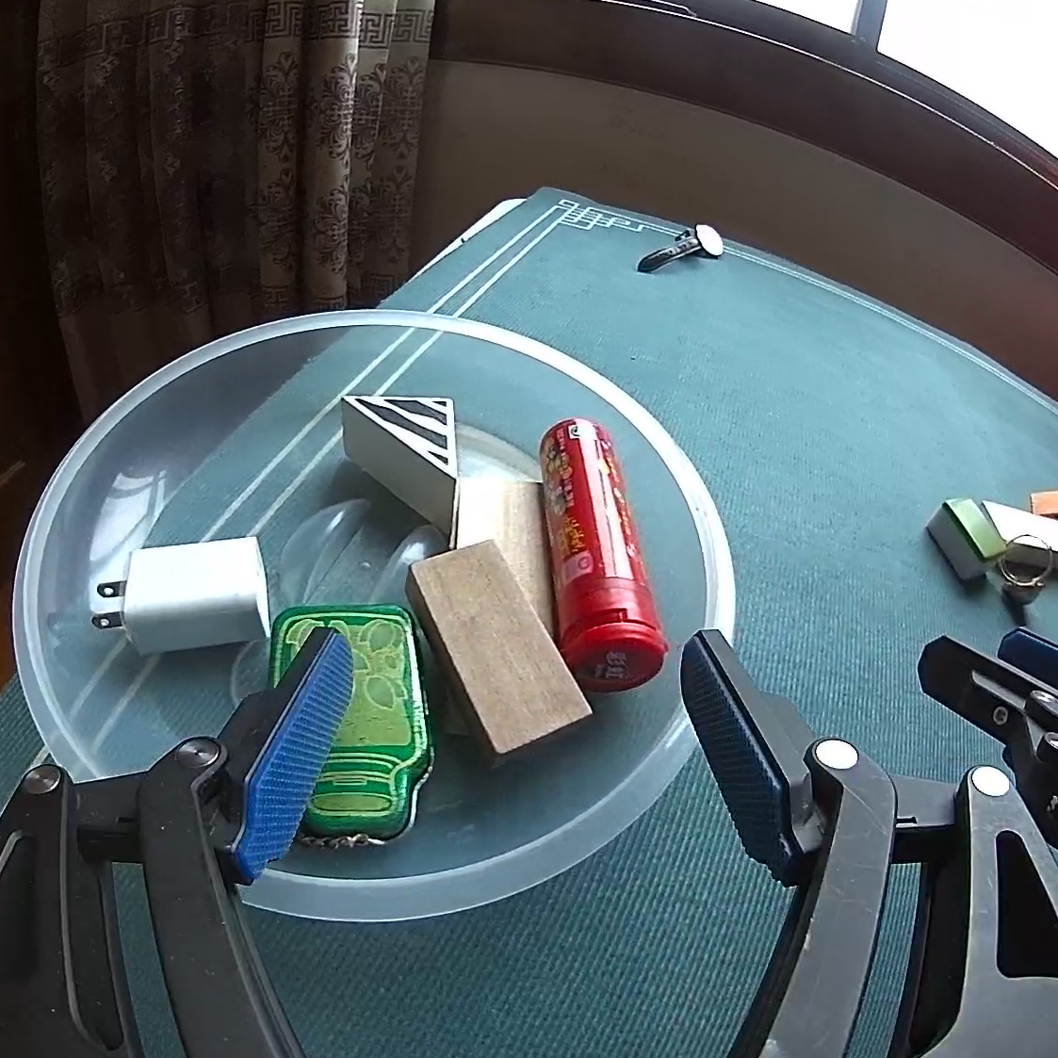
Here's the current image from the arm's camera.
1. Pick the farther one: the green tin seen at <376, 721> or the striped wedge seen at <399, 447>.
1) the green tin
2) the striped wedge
2
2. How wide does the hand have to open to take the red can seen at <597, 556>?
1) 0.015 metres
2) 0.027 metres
2
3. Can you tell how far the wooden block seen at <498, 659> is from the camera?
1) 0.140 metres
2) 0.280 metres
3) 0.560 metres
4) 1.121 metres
1
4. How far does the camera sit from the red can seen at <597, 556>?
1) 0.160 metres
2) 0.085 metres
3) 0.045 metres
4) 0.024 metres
1
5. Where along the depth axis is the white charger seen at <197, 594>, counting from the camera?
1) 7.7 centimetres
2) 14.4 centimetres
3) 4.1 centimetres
2
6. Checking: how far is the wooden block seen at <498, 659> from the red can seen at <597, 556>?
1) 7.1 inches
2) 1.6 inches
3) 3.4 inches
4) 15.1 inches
2
